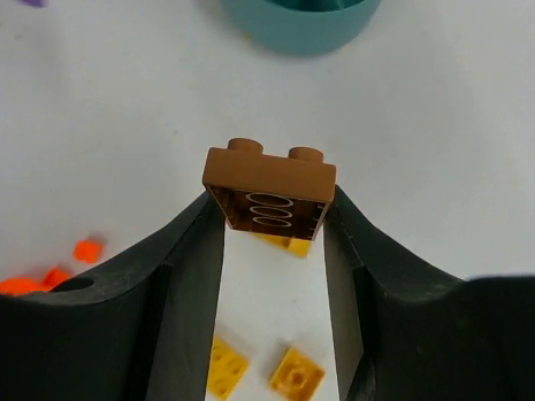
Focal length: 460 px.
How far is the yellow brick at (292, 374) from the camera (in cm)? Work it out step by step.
True size ~ 3.1 cm
Opposite edges: (279, 366), (315, 390)
Size in pixels = sqrt((315 - 279)**2 + (390 - 366)**2) = 43 px
Depth = focal length * true size / size in pixels = 460 * 3.1 / 43 = 33.2 cm
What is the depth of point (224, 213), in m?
0.130
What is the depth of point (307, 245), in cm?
36.0
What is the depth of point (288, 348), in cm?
35.2
